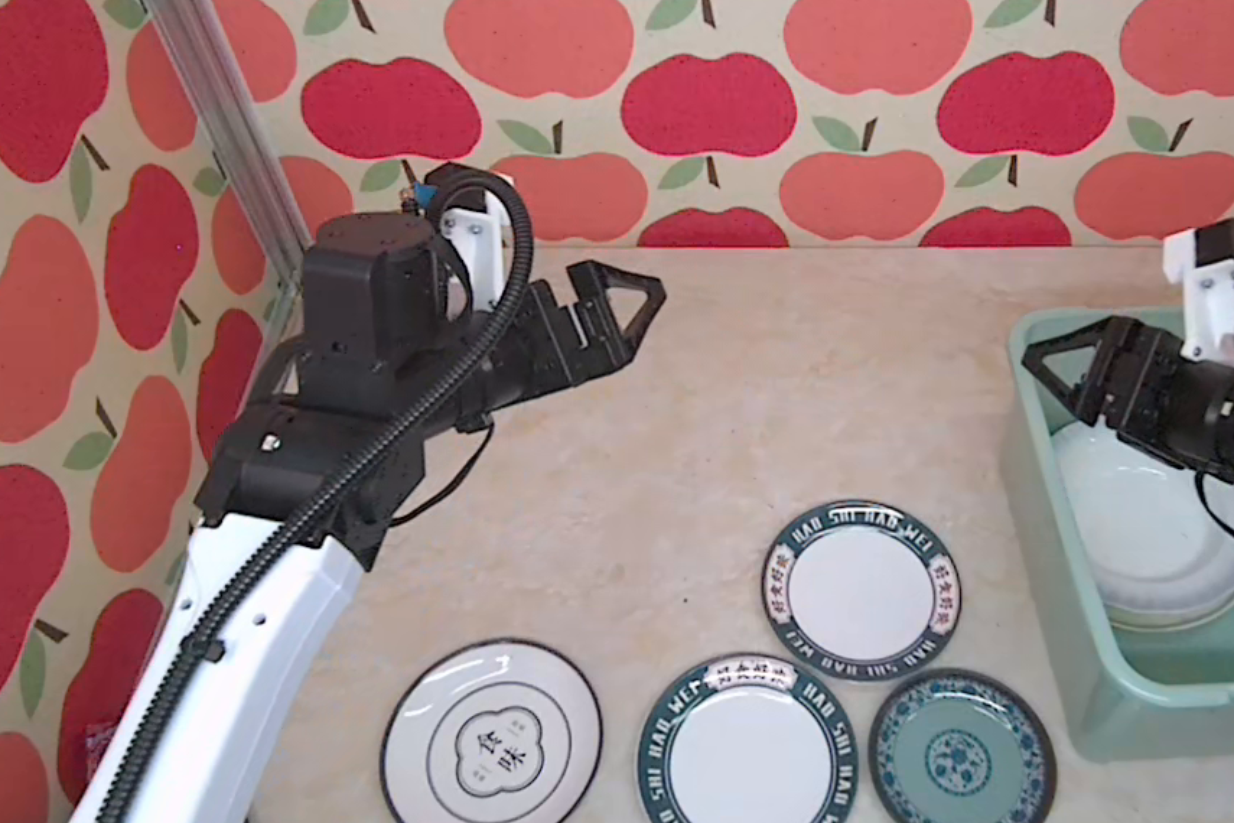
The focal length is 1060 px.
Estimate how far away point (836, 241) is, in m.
1.269
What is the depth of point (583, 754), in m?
0.862
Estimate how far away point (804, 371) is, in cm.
112.9
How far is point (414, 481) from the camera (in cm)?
52.6
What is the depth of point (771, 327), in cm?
118.2
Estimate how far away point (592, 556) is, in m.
0.987
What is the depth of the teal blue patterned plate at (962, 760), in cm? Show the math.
Real size: about 15.1 cm
Opposite edges: (869, 760), (1055, 760)
Size in pixels = 1055 - 869 = 186 px
Depth = focal length * real size / size in pixels = 1060 * 15.1 / 186 = 86.1 cm
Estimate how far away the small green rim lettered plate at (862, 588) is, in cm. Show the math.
Real size: about 17.3 cm
Opposite edges: (862, 497), (862, 679)
Size in pixels = 679 - 497 = 182 px
Depth = focal length * real size / size in pixels = 1060 * 17.3 / 182 = 100.8 cm
